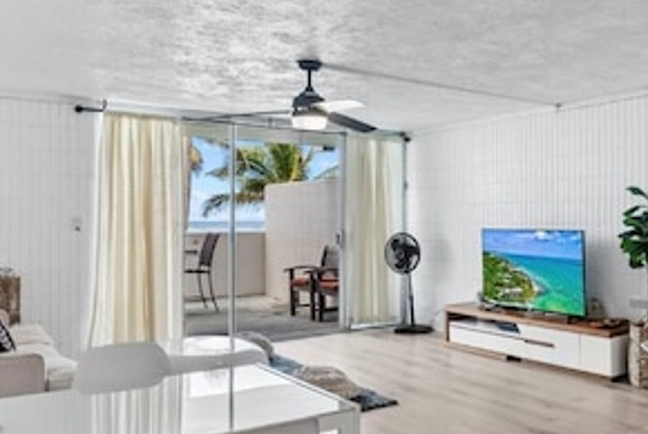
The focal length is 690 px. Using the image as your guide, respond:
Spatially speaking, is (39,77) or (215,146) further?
(215,146)

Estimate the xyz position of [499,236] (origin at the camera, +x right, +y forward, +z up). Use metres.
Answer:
(1.62, 6.17, -0.17)

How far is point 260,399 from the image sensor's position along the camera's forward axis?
2.10 metres

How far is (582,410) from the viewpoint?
422cm

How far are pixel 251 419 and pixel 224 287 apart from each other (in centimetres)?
751

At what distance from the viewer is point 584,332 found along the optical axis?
5.06m

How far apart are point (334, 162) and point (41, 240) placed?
9.71 feet

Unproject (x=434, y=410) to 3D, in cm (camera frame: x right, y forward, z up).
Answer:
(73, 444, -125)

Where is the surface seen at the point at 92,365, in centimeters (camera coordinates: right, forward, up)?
(-77, 265, -52)

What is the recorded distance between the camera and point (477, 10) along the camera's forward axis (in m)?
3.24

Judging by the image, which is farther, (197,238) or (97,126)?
(197,238)

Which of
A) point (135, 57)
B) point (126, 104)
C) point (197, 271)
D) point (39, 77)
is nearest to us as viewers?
point (135, 57)

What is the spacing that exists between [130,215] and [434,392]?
126 inches

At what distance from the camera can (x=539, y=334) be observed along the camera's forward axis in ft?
18.0

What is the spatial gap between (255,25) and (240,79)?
137 cm

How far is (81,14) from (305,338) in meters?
4.28

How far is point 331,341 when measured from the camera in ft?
23.0

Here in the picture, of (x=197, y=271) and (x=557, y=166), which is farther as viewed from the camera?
(x=197, y=271)

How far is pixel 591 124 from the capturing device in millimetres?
5488

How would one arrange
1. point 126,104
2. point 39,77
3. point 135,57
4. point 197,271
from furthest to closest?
point 197,271, point 126,104, point 39,77, point 135,57

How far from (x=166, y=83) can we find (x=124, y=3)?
1.93m

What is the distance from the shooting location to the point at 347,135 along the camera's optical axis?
7.67 meters

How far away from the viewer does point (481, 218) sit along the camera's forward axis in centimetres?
677
